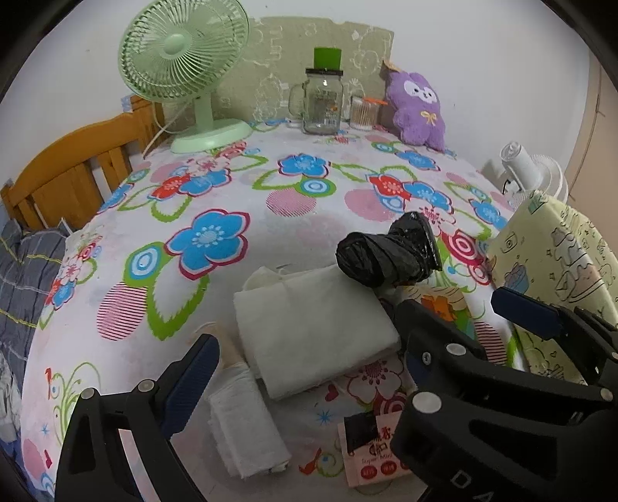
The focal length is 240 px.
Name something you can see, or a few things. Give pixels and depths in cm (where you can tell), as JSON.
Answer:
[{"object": "green fan", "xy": [185, 66]}, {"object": "checked blanket", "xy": [27, 277]}, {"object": "bright flower cloth", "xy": [216, 239], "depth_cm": 20.4}, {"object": "purple plush toy", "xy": [416, 105], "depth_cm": 38.8}, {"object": "glass jar", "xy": [322, 102]}]

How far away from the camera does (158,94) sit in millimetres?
237

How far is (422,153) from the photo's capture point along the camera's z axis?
1.327ft

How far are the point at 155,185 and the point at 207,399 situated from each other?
31.0 centimetres

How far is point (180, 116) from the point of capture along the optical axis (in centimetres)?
43.1

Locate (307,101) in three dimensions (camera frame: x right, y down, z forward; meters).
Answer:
(-0.008, -0.314, 0.363)

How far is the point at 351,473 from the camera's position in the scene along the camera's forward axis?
88mm

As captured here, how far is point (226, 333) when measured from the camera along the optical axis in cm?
14.2

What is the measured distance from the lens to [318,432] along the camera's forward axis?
0.110m

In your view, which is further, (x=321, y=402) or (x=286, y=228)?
(x=286, y=228)

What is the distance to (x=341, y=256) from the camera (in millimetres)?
140

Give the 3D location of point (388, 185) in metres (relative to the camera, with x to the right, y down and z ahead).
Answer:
(0.100, -0.110, 0.285)

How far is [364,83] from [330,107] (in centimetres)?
19.4

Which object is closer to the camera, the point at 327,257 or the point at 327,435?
the point at 327,435

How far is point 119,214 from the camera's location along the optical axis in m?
0.233

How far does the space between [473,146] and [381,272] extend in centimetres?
78.5

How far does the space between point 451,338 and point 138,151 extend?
731 mm

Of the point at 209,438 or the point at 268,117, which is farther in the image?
the point at 268,117
